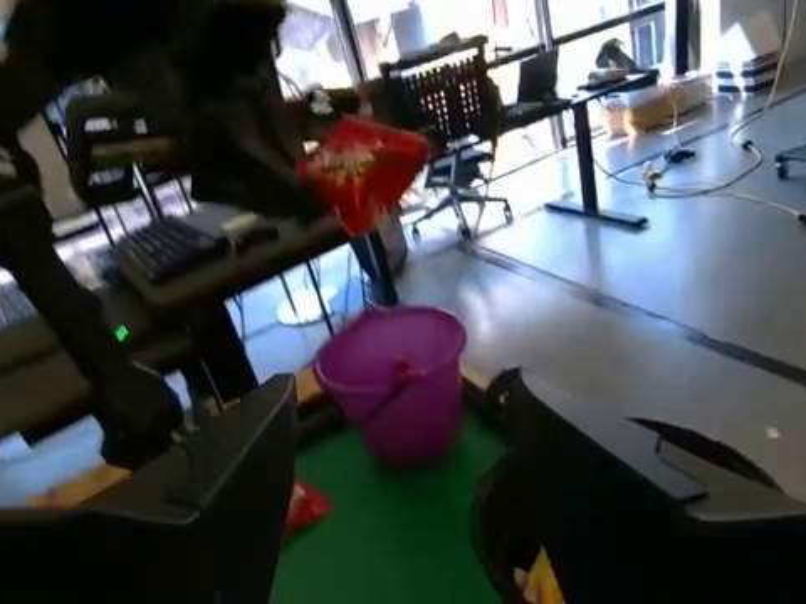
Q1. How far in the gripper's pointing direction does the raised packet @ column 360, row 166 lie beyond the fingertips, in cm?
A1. 16.9 centimeters

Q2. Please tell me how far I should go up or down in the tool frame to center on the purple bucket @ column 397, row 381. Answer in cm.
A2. down by 19.3 centimeters

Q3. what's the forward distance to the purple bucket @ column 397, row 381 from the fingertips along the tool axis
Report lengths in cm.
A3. 35.4 centimeters

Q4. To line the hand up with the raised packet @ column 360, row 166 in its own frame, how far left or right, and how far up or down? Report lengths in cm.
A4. left by 1.0 centimeters, up by 2.5 centimeters

